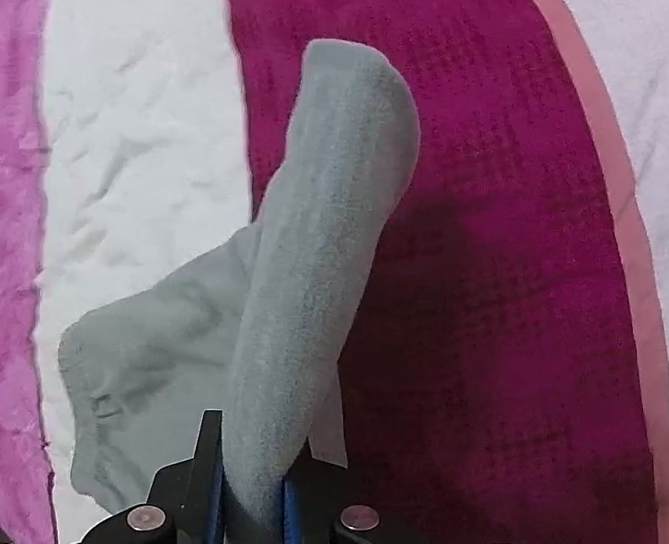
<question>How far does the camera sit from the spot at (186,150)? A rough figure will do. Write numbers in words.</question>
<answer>Twenty-nine centimetres.</answer>
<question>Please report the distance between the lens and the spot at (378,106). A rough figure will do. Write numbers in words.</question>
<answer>Nine centimetres.</answer>
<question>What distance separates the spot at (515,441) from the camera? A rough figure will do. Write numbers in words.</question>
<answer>Seventeen centimetres.</answer>
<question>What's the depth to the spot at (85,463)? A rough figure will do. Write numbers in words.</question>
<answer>Twenty-eight centimetres.</answer>
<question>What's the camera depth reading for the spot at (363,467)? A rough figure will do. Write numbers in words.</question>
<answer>Twenty centimetres.</answer>
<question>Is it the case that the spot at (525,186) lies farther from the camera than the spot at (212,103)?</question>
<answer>No.</answer>
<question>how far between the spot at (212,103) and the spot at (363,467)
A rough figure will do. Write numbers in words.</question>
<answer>Twenty-two centimetres.</answer>
